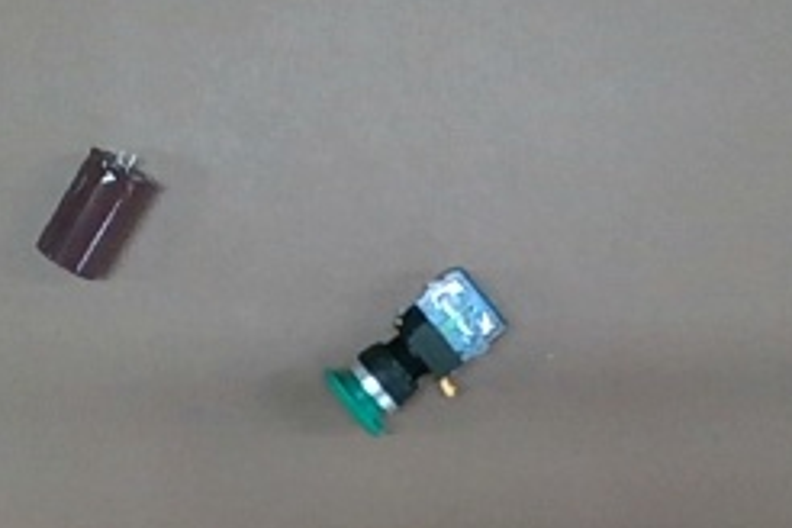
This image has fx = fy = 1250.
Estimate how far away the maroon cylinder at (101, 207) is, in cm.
54.4
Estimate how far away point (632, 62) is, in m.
0.538
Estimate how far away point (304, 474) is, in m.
0.576
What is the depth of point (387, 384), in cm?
54.1
